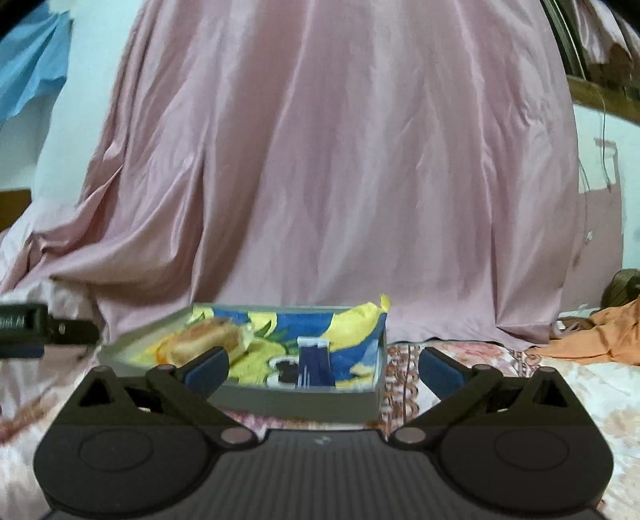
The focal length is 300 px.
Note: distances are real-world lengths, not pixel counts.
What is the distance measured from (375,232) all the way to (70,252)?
653 mm

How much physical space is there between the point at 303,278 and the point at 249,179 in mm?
228

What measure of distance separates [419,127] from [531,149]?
0.722ft

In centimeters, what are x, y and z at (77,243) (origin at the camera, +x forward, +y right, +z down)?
(48.0, -54.3, -7.9)

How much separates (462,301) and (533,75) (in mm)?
493

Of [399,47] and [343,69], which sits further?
[343,69]

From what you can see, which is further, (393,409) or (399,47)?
(399,47)

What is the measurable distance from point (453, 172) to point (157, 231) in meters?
0.537

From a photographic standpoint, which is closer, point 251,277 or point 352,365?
point 352,365

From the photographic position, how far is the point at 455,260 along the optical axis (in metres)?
0.531

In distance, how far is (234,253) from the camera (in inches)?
23.38

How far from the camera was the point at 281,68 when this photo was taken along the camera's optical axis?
1.677 feet

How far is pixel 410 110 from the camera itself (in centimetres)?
43.4

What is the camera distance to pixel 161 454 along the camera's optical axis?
4.4 cm

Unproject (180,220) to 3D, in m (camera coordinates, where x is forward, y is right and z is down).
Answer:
(0.479, -0.258, -0.104)

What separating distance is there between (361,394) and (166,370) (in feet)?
0.561

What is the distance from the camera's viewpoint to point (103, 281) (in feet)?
1.336

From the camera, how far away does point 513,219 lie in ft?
1.517

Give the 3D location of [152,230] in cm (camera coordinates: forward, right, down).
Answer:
(44.4, -29.6, -8.4)

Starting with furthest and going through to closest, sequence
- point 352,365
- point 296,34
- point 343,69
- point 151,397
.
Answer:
point 296,34 > point 343,69 > point 352,365 > point 151,397

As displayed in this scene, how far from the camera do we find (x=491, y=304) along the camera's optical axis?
1.740 ft

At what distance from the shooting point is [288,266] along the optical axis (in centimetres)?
57.1

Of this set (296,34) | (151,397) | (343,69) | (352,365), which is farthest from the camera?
(296,34)
